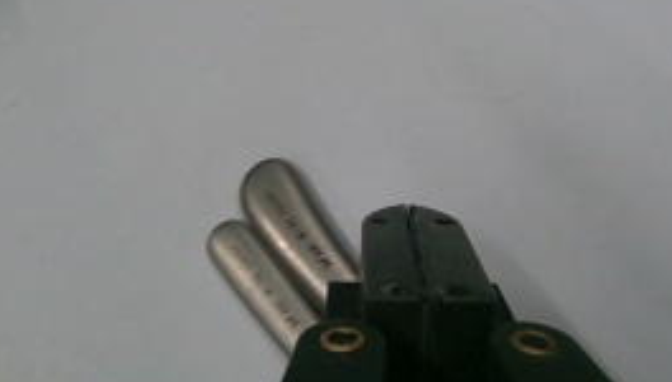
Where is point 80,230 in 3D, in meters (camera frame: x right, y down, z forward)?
(-0.075, 0.012, 0.164)

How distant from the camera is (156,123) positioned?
179mm

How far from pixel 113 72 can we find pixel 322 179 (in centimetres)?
9.3

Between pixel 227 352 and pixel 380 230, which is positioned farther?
pixel 227 352

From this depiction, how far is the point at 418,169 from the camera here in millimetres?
147

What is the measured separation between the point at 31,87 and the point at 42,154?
0.108ft

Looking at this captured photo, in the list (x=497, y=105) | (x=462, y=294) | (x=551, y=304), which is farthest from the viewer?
(x=497, y=105)

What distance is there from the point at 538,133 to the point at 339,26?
74mm

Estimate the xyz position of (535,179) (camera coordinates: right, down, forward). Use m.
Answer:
(0.050, -0.003, 0.138)

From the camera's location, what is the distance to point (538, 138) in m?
0.144

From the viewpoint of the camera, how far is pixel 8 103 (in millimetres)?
201

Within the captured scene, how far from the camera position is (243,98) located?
0.574 feet

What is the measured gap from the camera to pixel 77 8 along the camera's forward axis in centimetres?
21.8

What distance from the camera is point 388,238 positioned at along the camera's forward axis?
0.289 ft

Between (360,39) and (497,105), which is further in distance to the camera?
(360,39)

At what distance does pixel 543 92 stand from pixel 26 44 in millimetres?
189

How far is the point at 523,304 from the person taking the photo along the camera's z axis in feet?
0.405

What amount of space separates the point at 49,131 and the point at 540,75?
0.158 metres

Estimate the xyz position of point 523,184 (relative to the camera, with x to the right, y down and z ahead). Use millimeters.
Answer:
(47, -2, 138)

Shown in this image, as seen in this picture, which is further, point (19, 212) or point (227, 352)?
point (19, 212)

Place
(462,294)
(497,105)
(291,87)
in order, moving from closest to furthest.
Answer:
1. (462,294)
2. (497,105)
3. (291,87)

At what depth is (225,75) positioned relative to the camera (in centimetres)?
18.2
